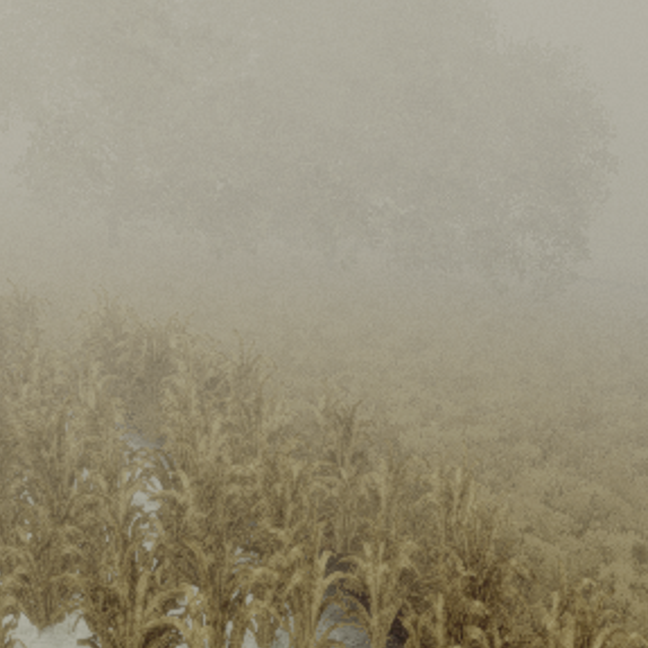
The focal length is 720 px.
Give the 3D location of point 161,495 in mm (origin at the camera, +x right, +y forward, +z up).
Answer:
(-1726, 8355, -1943)

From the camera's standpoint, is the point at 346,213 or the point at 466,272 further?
the point at 466,272

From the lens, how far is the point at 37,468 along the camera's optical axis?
953cm

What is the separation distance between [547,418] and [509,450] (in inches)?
100

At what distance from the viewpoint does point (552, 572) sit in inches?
341

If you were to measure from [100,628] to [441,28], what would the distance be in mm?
30687

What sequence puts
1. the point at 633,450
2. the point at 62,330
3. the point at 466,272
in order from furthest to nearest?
1. the point at 466,272
2. the point at 62,330
3. the point at 633,450

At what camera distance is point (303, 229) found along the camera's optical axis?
32566 mm

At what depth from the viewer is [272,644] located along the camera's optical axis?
788cm

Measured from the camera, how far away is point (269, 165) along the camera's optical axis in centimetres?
3234

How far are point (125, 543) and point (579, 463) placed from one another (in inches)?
382

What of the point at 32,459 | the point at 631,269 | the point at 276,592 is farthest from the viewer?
the point at 631,269

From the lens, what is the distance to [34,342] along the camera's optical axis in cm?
1331

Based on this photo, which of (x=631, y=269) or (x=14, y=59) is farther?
(x=631, y=269)

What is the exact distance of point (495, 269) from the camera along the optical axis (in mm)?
31897

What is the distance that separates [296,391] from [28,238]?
64.7ft

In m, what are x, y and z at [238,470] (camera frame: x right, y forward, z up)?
(-0.90, 8.37, -1.69)

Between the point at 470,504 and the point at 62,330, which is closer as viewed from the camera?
the point at 470,504

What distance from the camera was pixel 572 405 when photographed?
17547 mm

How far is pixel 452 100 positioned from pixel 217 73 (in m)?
10.2

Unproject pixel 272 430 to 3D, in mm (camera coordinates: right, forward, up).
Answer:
(-737, 11770, -1737)

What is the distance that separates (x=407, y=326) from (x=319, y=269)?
503 inches

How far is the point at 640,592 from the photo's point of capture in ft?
28.0
